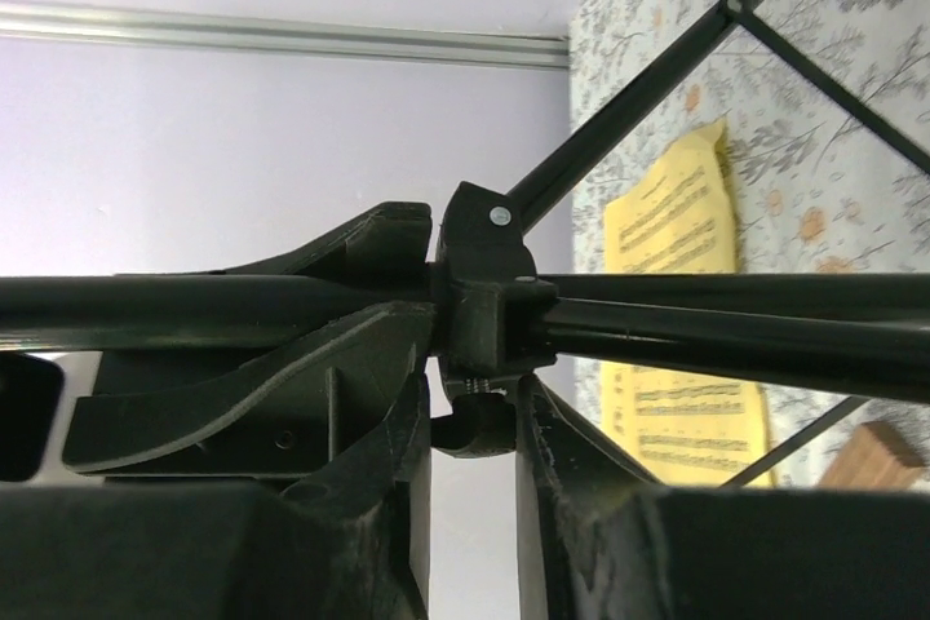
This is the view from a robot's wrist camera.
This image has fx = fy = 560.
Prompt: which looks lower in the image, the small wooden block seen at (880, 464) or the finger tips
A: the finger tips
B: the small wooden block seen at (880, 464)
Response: B

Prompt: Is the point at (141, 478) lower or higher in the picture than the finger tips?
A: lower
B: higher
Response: A

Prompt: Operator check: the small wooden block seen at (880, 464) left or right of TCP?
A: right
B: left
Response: A

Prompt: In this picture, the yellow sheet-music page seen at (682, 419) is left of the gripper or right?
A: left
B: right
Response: B

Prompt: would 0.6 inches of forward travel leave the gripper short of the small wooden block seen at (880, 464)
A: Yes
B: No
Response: A

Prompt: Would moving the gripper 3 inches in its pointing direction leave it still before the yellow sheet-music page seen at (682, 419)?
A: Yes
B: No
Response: A

